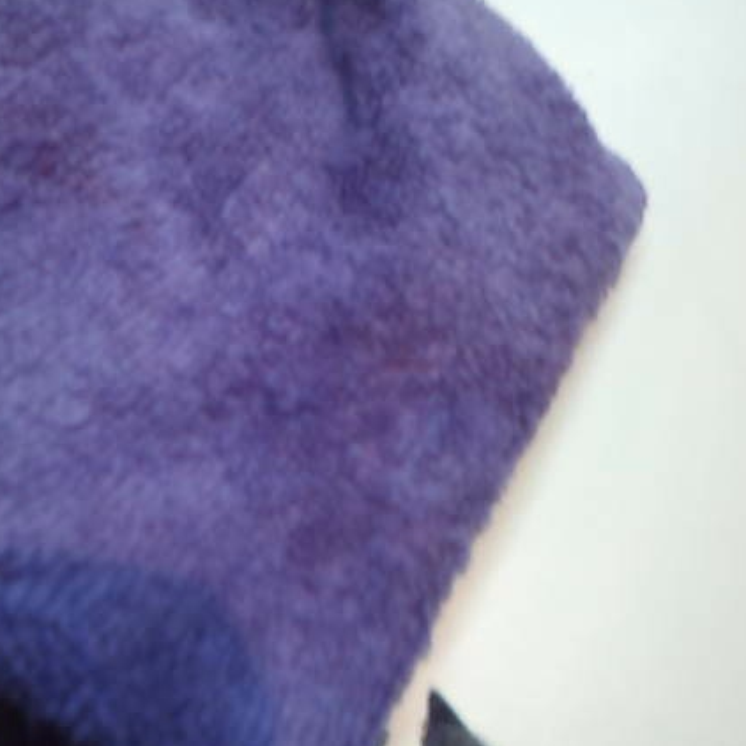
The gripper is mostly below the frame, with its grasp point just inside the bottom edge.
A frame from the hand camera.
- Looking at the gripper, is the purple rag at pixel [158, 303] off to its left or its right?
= left
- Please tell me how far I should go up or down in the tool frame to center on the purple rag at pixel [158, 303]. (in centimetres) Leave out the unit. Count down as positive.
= -3.3
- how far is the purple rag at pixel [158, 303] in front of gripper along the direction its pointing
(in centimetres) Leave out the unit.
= 5.1
